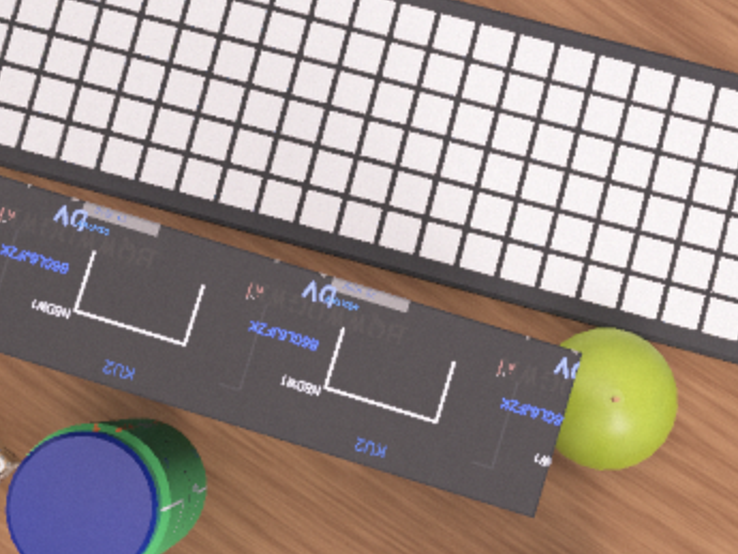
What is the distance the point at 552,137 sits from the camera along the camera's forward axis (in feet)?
2.603

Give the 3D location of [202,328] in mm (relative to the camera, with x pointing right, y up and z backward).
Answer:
(-50, -16, -525)

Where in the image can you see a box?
(249, 341)

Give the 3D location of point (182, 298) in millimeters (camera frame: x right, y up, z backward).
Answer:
(-56, -6, -526)

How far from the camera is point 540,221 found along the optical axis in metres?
0.791

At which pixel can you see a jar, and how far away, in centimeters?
(103, 499), 65.1 centimeters

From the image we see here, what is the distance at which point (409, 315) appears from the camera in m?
0.524

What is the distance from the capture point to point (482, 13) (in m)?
0.801

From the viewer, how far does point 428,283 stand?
31.77 inches

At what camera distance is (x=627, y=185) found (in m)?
0.794

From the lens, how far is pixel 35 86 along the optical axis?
802mm

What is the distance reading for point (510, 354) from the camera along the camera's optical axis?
1.716 ft
